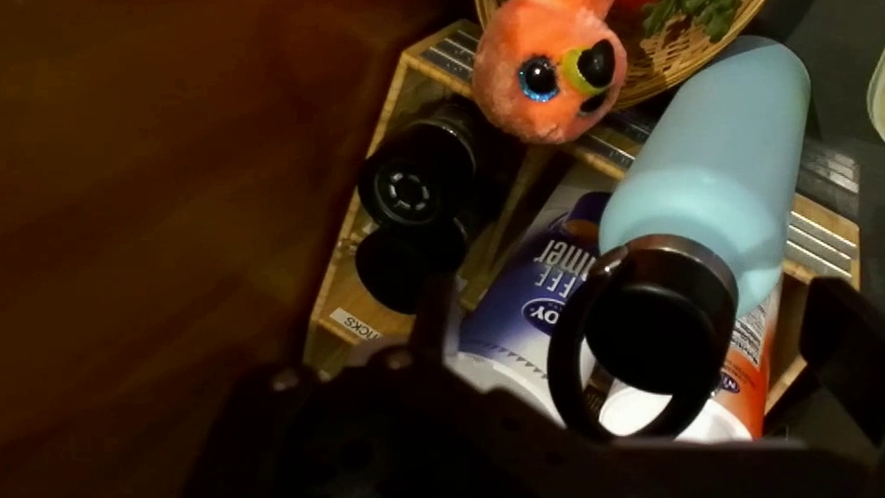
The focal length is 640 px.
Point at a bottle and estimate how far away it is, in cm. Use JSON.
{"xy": [685, 274], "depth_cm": 20.9}
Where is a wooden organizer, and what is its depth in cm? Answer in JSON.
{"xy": [350, 318], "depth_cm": 50.7}
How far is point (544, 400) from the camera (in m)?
0.331
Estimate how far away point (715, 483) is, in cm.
8.9
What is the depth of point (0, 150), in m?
0.193
